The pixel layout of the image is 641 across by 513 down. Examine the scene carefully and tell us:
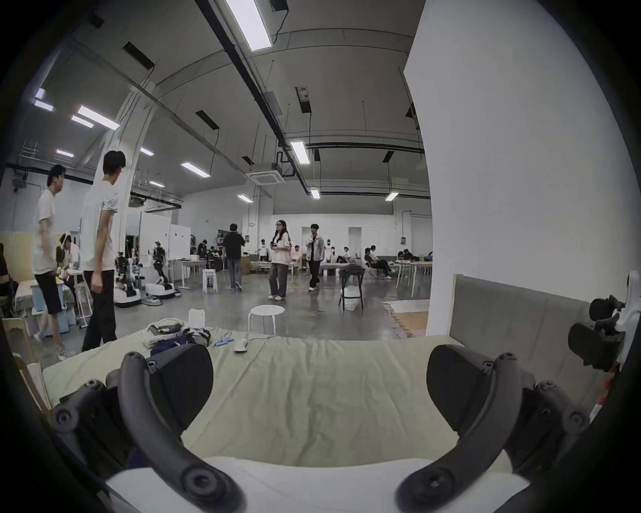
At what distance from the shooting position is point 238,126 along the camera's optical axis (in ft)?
17.283

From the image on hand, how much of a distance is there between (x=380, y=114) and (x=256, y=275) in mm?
7574

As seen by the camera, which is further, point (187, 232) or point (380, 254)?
point (380, 254)

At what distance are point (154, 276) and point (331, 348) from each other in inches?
164.08

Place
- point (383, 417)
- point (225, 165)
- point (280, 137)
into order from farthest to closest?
point (225, 165) > point (280, 137) > point (383, 417)

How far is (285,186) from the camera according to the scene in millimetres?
9057

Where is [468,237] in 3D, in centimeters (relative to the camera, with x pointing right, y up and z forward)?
(91.5, 12.1, 94.8)

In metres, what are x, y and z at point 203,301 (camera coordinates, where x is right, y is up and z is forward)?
(-2.319, -0.872, 3.244)

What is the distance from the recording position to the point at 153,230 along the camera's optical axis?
376.4 cm

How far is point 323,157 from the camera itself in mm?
8116

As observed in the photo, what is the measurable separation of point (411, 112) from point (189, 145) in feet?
27.270

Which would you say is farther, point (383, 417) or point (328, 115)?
point (328, 115)

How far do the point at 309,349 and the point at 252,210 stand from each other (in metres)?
9.367

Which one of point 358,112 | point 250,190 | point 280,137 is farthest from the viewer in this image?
point 250,190

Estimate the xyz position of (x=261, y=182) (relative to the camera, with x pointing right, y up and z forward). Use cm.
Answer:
(-200.7, 254.0, 594.2)

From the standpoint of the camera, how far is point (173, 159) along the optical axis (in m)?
6.336

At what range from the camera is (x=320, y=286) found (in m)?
5.509

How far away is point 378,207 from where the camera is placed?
8.733m

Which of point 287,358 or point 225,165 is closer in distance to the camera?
point 287,358

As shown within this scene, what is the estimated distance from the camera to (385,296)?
4.210 m

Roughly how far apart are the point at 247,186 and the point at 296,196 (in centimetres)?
285.3

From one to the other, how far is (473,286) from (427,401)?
641 mm

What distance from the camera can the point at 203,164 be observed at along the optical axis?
7.387 meters
